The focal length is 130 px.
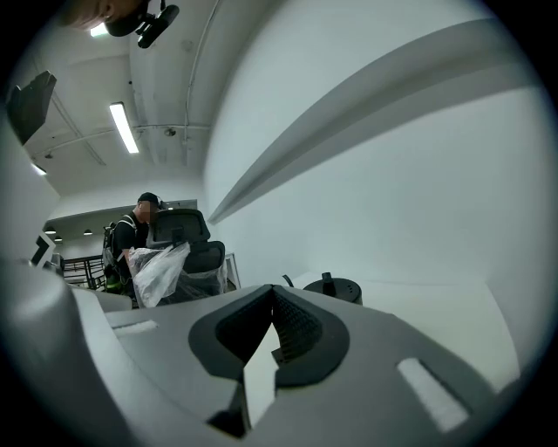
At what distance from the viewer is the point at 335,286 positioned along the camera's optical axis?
20.6 centimetres

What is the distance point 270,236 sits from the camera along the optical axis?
1.06m

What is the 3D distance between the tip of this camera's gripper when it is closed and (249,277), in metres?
1.67

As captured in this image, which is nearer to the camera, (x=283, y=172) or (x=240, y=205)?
(x=283, y=172)

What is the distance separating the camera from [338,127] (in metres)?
0.48

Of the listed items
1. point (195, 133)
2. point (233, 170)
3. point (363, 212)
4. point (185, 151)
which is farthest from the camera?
point (185, 151)

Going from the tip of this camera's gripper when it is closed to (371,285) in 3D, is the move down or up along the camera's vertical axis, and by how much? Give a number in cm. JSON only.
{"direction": "down", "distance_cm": 20.3}

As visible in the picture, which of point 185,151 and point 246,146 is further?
point 185,151

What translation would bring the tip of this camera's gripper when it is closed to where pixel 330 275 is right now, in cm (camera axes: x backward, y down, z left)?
(-10.3, 4.1, -9.6)

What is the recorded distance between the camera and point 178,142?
2158mm

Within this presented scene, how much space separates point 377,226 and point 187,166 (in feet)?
13.24

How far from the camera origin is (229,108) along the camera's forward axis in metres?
1.09

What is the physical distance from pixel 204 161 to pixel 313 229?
291.2 centimetres

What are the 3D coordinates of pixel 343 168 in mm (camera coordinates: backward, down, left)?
(-511, -228, -282)

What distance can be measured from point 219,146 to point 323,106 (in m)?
1.49

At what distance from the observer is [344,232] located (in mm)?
551

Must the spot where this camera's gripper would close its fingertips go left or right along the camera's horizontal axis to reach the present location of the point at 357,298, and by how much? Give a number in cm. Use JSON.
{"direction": "right", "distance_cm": 12.3}

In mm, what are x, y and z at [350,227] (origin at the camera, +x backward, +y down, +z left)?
(-524, 28, -312)

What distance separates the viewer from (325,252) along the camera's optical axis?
0.65 meters

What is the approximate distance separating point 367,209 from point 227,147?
4.315 feet

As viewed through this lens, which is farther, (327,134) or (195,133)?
(195,133)

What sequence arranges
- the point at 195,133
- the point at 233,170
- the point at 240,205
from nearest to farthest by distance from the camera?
1. the point at 233,170
2. the point at 240,205
3. the point at 195,133

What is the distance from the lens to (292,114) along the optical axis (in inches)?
18.87

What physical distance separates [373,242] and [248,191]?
3.782ft

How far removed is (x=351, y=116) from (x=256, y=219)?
3.409 feet

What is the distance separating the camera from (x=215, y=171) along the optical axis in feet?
5.52

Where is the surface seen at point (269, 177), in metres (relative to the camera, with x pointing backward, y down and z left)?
(-0.962, -0.325, 0.065)
